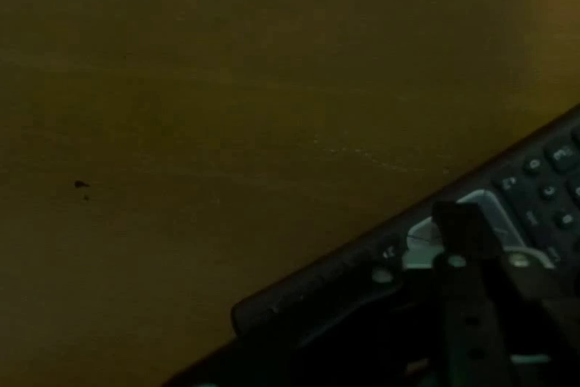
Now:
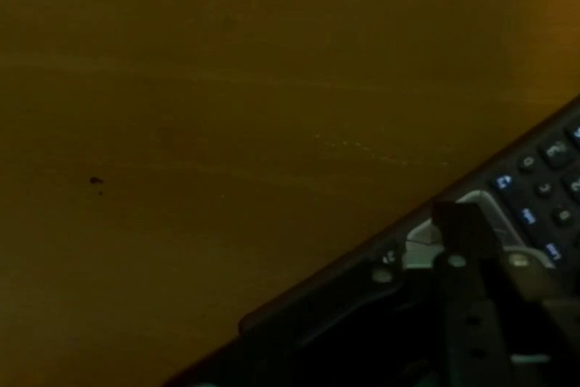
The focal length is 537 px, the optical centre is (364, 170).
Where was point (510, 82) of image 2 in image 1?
[512, 88]
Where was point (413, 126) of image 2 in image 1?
[414, 131]
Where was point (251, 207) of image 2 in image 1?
[246, 212]
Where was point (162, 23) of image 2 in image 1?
[150, 20]
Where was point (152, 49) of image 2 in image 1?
[139, 48]
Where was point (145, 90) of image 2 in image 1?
[133, 90]
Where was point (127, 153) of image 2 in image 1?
[114, 155]
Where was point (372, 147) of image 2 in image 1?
[372, 152]
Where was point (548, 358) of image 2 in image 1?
on the gripper
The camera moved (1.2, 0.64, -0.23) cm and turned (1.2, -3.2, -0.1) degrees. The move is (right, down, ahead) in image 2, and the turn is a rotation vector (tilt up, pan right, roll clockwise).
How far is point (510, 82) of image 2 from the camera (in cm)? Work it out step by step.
Same point in image 1: (512, 88)
Lens distortion: small
Without the rotation = (512, 88) rotated by (-1.2, 3.2, 0.1) degrees = (544, 98)
Disparity in x = 544 - 510 = 34 px
Pixels from centre = 544 - 364 = 180 px
Depth = (focal length * move right - pixels from centre * move ahead) / disparity = (537 * 1.2 - 180 * (-0.23)) / 34 = (644.4 - (-41.4)) / 34 = 685.8 / 34 = 20.2 cm
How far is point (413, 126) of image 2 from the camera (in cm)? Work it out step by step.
Same point in image 1: (414, 131)
Lens distortion: small
Without the rotation = (414, 131) rotated by (-1.2, 3.2, 0.1) degrees = (444, 142)
Disparity in x = 444 - 413 = 31 px
Pixels from centre = 444 - 364 = 80 px
Depth = (focal length * move right - pixels from centre * move ahead) / disparity = (537 * 1.2 - 80 * (-0.23)) / 31 = (644.4 - (-18.4)) / 31 = 662.8 / 31 = 21.4 cm
